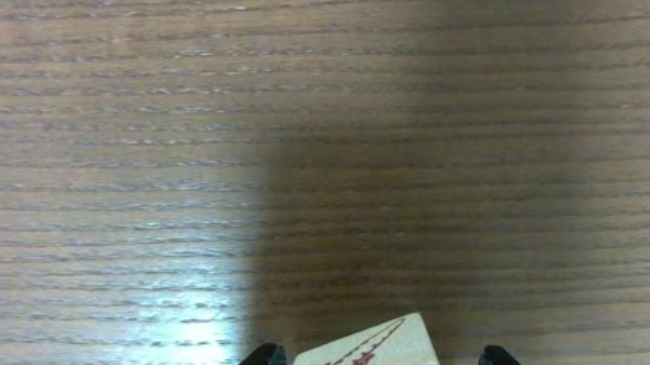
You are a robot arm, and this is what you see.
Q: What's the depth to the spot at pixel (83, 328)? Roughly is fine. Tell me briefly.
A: Depth: 111 millimetres.
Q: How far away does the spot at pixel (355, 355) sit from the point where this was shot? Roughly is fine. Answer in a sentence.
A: The camera is 96 millimetres from the spot at pixel (355, 355).
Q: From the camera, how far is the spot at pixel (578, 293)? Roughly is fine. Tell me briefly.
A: Looks like 103 millimetres.
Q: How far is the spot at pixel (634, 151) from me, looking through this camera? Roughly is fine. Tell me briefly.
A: Estimated at 102 millimetres.
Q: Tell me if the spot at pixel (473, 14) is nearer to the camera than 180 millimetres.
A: yes
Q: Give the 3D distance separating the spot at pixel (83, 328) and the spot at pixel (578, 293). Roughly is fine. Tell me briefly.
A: 112 millimetres
